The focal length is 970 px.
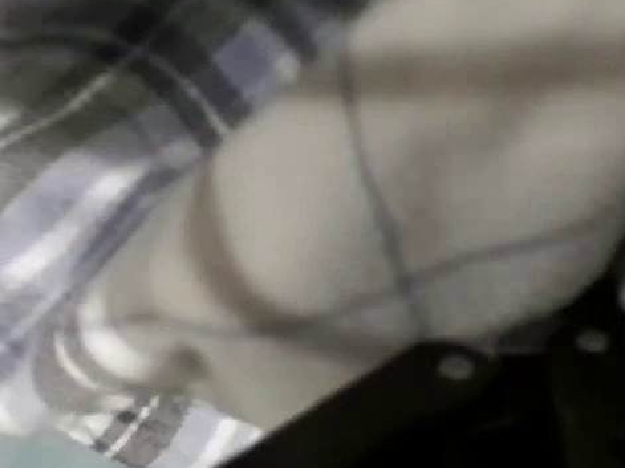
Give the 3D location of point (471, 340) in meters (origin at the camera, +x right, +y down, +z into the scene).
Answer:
(0.022, 0.015, 0.132)

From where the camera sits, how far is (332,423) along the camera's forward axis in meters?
0.110

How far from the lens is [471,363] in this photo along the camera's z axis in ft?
0.393

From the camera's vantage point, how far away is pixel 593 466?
9.3cm

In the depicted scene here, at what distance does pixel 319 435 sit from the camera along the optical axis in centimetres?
10.8

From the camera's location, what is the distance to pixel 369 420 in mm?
110

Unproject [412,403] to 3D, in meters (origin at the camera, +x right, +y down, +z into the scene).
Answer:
(0.012, 0.020, 0.112)

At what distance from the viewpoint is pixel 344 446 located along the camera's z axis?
105mm

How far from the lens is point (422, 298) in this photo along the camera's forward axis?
0.132 m

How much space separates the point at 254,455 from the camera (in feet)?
0.346

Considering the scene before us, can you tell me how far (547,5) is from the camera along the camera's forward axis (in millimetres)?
129

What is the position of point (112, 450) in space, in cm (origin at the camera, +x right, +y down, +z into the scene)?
(-4.7, 5.1, 24.0)
